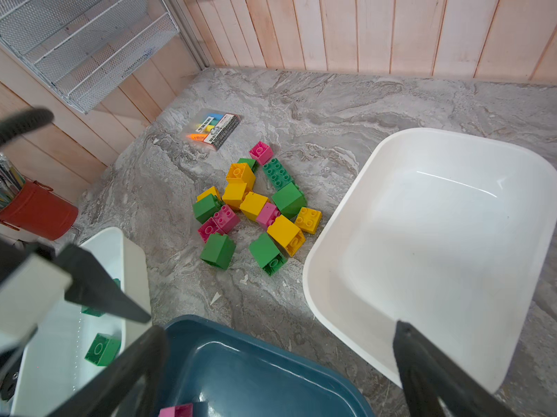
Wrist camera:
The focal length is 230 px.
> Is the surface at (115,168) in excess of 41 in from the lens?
No
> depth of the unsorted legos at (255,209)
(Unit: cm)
35.4 cm
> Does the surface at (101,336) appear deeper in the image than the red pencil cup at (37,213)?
No
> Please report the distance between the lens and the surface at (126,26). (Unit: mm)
609 mm
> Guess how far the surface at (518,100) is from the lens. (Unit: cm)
33.0 cm
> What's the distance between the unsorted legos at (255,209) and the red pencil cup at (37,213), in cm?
52.4 cm
